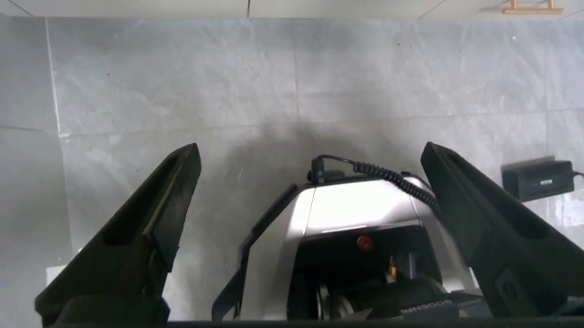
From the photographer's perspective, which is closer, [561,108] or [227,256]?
[227,256]

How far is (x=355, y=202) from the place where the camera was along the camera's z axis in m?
0.545

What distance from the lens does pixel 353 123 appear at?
0.796 meters

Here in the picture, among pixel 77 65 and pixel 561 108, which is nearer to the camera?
pixel 77 65

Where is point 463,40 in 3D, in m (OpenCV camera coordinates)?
(0.514, -0.374, 0.875)

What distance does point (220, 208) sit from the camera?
0.744m

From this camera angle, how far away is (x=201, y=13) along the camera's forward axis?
59.4 cm

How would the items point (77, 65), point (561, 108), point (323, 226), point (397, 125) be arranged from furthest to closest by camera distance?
point (561, 108)
point (397, 125)
point (77, 65)
point (323, 226)

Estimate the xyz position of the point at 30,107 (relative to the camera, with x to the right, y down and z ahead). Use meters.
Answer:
(-0.506, -0.115, 0.578)

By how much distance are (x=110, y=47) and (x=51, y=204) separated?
1.193 feet

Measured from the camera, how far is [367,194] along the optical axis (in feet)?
1.780

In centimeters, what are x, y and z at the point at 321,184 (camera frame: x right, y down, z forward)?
(5.7, 3.1, 53.3)

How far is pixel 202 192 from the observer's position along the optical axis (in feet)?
2.400

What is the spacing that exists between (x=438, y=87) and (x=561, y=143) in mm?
510

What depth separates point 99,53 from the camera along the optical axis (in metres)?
0.661

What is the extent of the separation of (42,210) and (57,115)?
0.212 meters

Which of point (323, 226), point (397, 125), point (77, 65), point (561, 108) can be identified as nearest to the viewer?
point (323, 226)

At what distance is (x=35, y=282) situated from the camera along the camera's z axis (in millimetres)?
561

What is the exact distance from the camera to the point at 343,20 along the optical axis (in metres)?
0.778

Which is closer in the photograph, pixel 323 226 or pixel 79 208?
pixel 323 226

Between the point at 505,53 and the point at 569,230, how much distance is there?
62.3 cm

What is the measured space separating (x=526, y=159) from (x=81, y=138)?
1.253 meters

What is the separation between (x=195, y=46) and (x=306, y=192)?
452mm
